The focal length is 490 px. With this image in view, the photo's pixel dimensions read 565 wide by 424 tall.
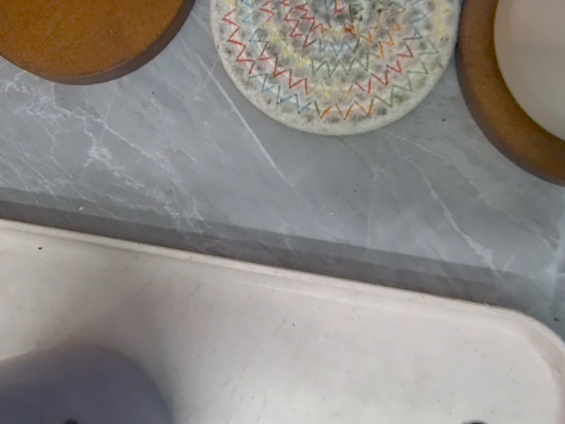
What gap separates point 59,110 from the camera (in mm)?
217

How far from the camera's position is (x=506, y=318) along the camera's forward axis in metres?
0.191

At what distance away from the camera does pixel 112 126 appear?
0.706 feet

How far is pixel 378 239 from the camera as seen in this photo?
0.672ft

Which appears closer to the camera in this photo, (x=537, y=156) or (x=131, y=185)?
(x=537, y=156)

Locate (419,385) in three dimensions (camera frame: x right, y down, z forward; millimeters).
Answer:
(53, 63, 199)

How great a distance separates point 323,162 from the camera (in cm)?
20.7

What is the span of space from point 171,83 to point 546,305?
17.7 cm

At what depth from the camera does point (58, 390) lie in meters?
0.155

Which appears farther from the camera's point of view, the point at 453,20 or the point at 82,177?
the point at 82,177

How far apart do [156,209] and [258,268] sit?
54 millimetres

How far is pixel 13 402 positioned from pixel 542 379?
18.2 cm

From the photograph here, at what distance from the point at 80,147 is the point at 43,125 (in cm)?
2.0

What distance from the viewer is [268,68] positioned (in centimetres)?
20.2

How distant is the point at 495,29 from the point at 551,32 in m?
0.042

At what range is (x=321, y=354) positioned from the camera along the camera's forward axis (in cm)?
20.3

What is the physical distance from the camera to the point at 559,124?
0.170 m

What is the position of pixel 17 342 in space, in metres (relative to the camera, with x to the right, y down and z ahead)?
(-0.113, 0.051, 0.214)

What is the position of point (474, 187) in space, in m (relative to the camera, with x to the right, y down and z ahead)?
(0.078, -0.010, 0.202)

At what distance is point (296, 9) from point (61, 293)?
15.0cm
